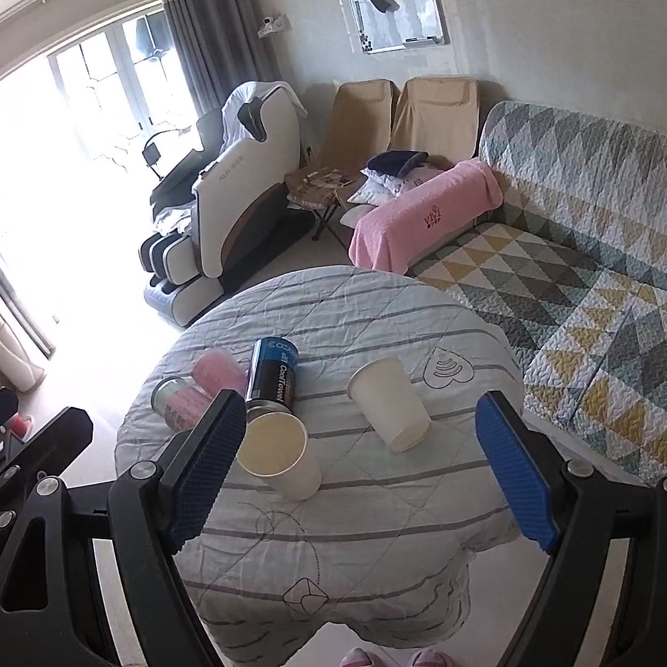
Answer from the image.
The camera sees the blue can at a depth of four hundred nineteen millimetres.
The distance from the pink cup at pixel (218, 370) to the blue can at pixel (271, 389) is ninety-six millimetres.
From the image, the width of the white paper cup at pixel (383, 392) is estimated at fifty-nine millimetres.
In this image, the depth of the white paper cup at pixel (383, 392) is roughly three hundred eighty millimetres.
